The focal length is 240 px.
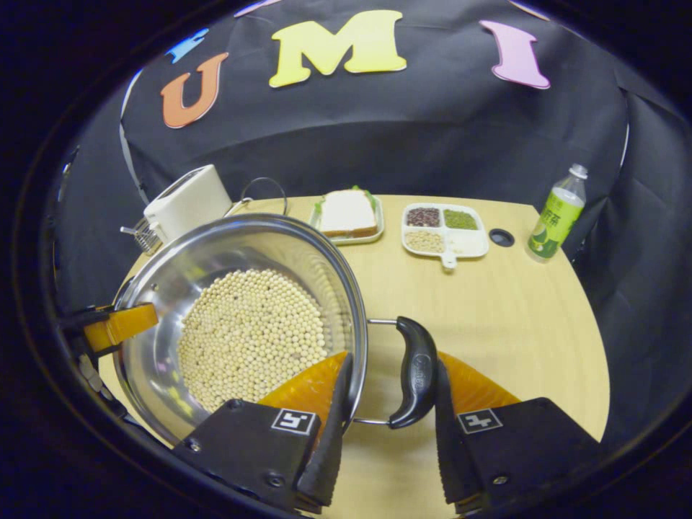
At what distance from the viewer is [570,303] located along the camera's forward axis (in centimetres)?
24.2

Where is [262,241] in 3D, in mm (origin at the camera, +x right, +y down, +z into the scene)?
(-85, -20, 225)

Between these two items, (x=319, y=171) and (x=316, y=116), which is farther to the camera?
(x=319, y=171)

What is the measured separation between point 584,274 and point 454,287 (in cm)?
78.0

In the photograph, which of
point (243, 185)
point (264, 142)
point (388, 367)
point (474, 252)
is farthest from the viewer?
point (243, 185)

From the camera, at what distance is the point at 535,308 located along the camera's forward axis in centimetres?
26.0

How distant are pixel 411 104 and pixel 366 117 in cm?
11.9

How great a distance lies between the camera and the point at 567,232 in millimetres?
247

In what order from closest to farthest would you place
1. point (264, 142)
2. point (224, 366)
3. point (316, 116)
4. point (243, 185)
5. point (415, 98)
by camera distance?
point (224, 366) → point (415, 98) → point (316, 116) → point (264, 142) → point (243, 185)

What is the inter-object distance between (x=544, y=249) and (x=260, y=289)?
0.440m

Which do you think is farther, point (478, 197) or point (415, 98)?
point (478, 197)

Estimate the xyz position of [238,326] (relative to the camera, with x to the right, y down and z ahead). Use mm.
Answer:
(-114, 76, 212)

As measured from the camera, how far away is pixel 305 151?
1.876ft

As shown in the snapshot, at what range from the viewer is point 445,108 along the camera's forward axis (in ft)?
1.347

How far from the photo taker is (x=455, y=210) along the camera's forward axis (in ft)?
1.427

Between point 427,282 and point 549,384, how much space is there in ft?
0.871

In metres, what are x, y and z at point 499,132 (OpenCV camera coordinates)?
(0.373, -0.383, 0.413)

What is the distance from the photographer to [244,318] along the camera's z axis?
21.7cm

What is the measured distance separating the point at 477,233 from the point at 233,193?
735 millimetres

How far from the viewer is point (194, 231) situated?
22.6cm

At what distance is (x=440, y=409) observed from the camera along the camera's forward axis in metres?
0.071

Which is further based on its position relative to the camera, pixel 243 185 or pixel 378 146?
pixel 243 185

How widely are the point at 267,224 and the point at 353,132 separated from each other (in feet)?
1.498
